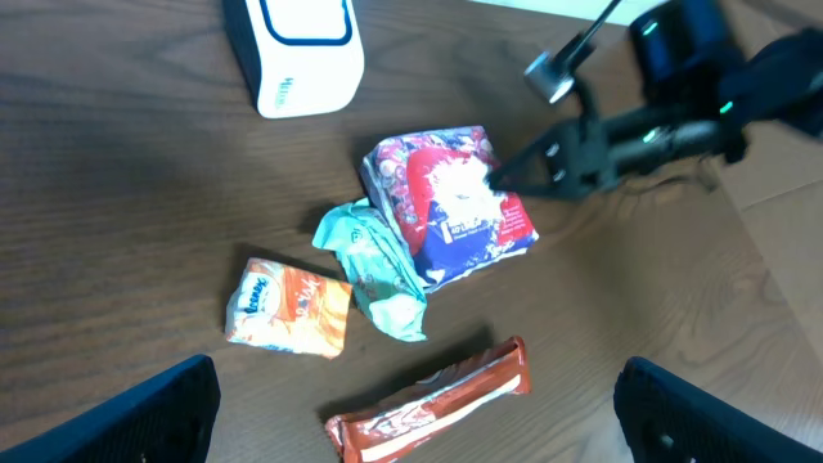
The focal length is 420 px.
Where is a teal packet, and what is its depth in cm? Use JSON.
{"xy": [355, 236], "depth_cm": 29.9}
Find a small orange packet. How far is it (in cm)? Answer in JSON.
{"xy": [287, 309], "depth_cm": 26.8}
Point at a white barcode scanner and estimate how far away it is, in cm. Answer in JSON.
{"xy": [292, 36], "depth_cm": 30.7}
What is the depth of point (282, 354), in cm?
28.8
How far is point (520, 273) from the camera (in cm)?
43.2
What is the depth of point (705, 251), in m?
0.657
